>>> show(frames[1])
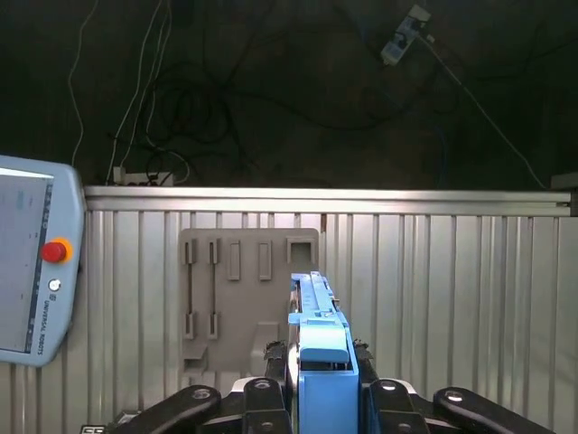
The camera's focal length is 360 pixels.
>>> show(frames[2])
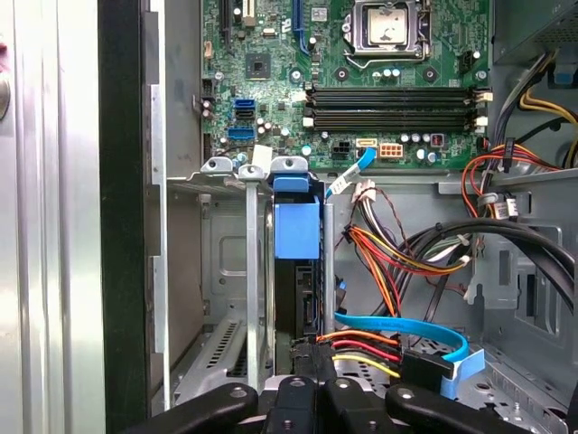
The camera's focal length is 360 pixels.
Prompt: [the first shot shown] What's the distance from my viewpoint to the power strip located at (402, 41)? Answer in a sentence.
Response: Its depth is about 1.35 metres.

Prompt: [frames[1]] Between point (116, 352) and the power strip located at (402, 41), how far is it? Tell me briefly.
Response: Around 1.38 metres.

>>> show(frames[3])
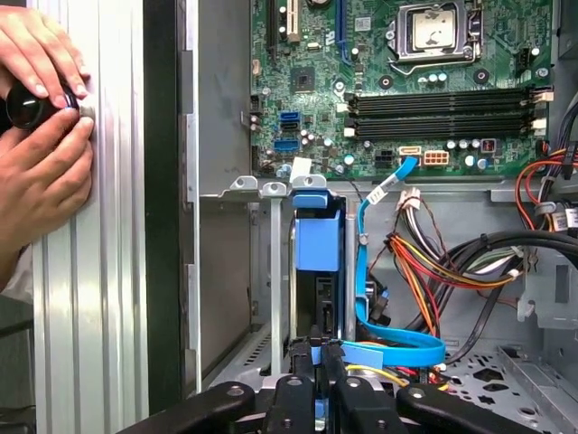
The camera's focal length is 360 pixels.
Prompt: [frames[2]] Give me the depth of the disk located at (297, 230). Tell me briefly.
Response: 0.17 metres from the camera.

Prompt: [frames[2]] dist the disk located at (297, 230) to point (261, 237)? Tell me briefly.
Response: Roughly 0.02 metres in a straight line.

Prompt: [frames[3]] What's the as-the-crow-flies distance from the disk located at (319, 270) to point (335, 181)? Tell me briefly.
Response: Somewhere around 0.16 metres.

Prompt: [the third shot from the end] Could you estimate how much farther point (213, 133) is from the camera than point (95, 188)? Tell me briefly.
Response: About 0.83 metres further away.

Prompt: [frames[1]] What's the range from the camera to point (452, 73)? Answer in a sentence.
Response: Its depth is about 1.36 metres.

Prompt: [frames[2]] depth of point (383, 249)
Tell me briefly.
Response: Roughly 0.27 metres.

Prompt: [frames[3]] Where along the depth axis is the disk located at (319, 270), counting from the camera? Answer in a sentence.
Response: I'd estimate 0.18 metres.

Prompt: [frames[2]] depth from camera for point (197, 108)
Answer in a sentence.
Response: The camera is 0.30 metres from point (197, 108).

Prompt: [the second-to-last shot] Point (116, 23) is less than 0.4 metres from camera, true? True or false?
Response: True.

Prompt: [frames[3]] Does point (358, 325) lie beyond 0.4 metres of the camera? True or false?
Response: False.

